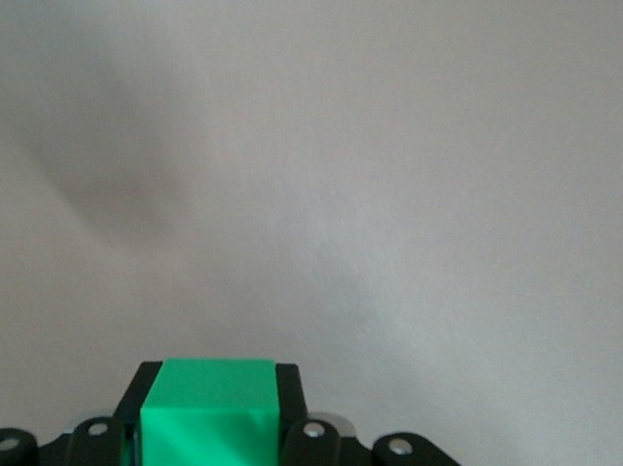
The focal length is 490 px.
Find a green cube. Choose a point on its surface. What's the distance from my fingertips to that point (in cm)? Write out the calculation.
Where the fingertips would meet: pixel (219, 411), depth ≈ 16.4 cm
Green cube: pixel (211, 411), depth ≈ 12.6 cm
Forward = object depth − fingertip depth = 12.6 − 16.4 = -3.8 cm
Right of the fingertips ≈ 0.0 cm
Down from the fingertips ≈ -1.4 cm
Straight-line distance = √(forward² + right² + down²) = √((-3.8)² + 0.0² + (-1.4)²) = 4.0 cm
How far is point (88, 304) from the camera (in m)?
0.241
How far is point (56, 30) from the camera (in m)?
0.203
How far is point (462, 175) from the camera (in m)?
0.248
